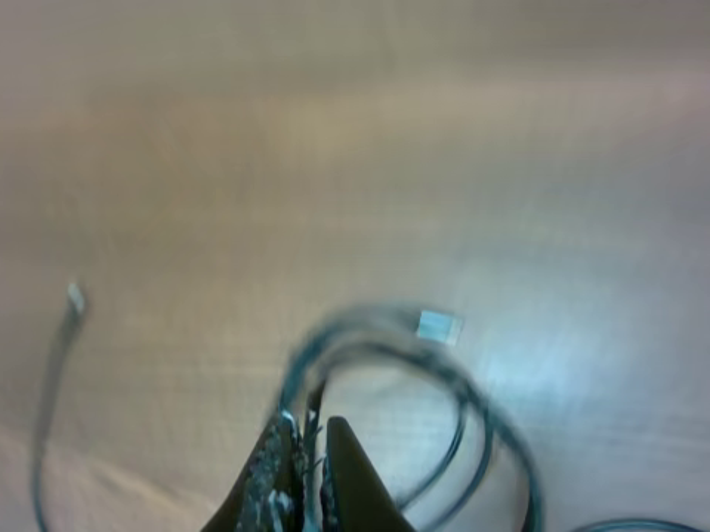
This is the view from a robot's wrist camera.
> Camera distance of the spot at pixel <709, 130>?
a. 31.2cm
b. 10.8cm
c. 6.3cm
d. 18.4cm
a.
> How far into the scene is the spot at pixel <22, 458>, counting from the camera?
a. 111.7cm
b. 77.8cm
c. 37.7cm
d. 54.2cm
c.
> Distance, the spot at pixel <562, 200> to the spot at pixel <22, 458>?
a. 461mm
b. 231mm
a.
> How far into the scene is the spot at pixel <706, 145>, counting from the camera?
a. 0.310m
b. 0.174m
a.
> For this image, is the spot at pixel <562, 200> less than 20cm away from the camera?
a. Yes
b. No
b.
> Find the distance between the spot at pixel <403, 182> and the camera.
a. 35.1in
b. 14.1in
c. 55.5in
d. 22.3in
b.
